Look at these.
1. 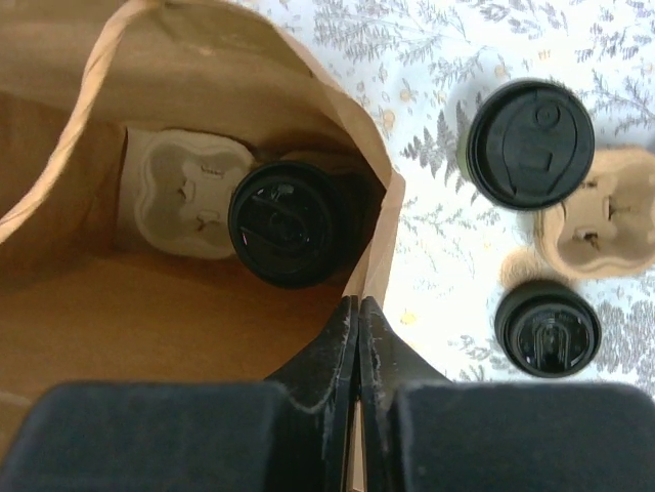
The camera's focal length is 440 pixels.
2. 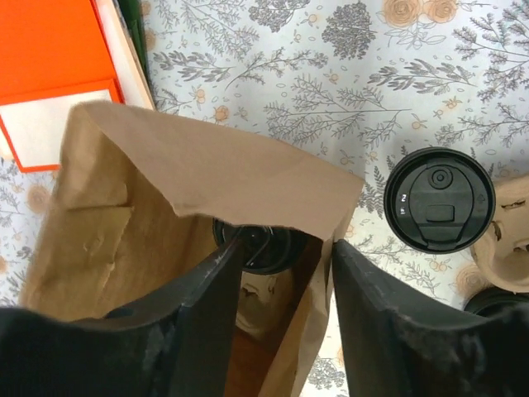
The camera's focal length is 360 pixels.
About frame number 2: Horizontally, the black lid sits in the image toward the right.
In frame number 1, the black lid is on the right.
